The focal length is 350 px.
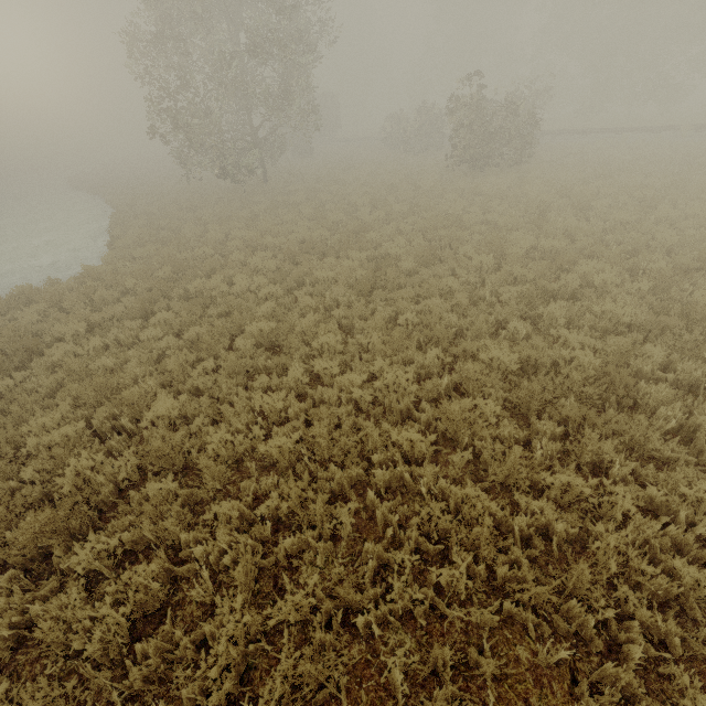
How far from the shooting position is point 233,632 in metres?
3.24

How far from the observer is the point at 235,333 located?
8852 millimetres

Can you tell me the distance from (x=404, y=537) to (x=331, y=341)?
3878mm

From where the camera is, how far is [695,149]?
17641mm

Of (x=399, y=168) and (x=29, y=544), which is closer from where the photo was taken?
(x=29, y=544)

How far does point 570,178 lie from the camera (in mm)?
16562

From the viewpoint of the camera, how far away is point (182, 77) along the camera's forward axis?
1764cm

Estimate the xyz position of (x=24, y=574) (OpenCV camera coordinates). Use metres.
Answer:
(-4.15, 2.80, 4.46)

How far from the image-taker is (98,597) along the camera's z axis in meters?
3.99

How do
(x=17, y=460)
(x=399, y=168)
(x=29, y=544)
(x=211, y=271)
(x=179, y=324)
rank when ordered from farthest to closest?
(x=399, y=168), (x=211, y=271), (x=179, y=324), (x=17, y=460), (x=29, y=544)

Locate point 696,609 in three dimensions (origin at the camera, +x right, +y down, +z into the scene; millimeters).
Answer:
(3230, 2411, 3318)

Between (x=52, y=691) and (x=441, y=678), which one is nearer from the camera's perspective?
(x=441, y=678)

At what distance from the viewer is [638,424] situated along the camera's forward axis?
4.83 meters

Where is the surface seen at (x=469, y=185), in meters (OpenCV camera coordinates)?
(5.88, -8.45, 17.84)

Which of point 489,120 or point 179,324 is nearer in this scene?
point 179,324

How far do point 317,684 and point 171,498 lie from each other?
2.79 metres

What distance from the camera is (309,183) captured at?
23203 mm

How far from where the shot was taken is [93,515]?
15.9 ft

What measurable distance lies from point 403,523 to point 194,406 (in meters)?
4.17

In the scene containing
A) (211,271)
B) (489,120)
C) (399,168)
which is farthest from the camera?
(399,168)
